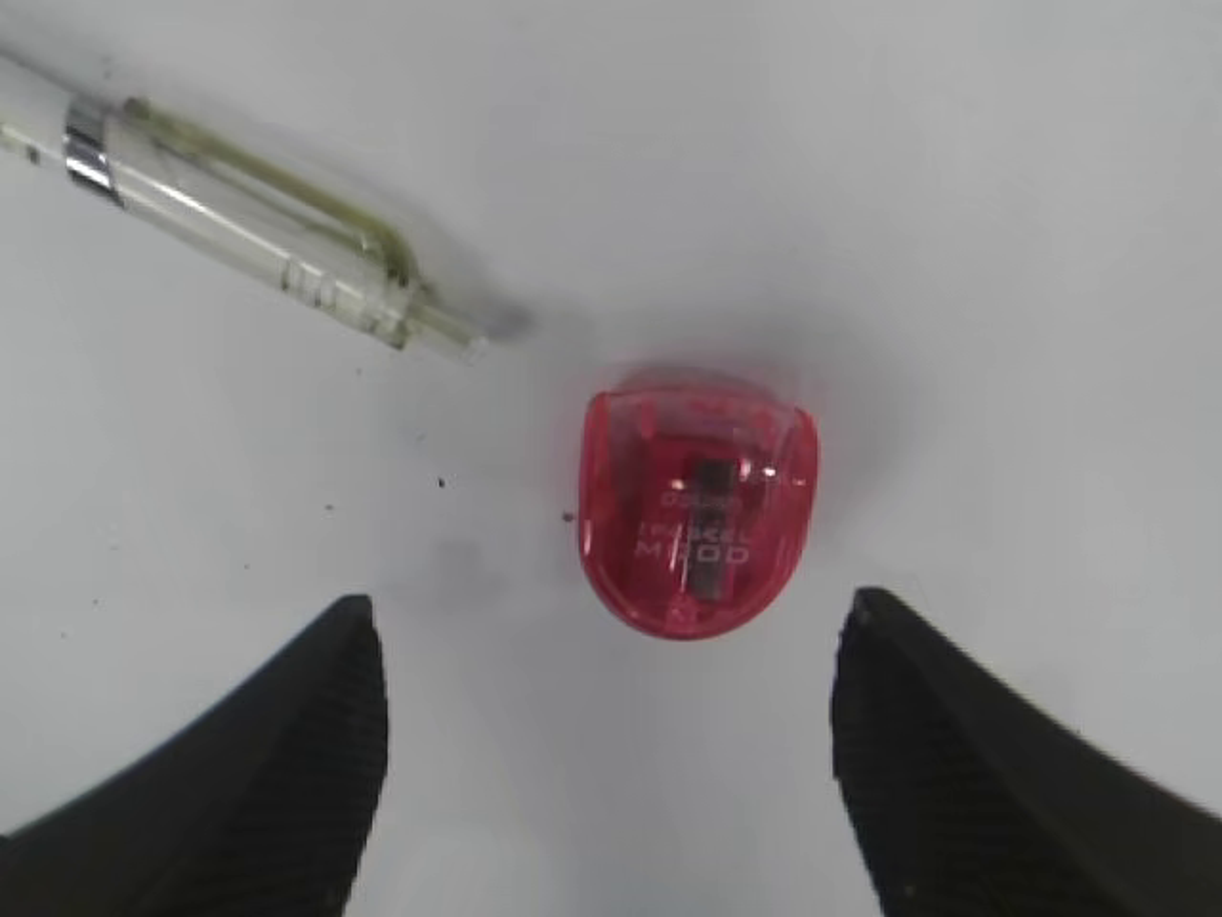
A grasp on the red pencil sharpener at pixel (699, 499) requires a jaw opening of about 0.04 m.
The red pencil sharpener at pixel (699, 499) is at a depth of 0.14 m.
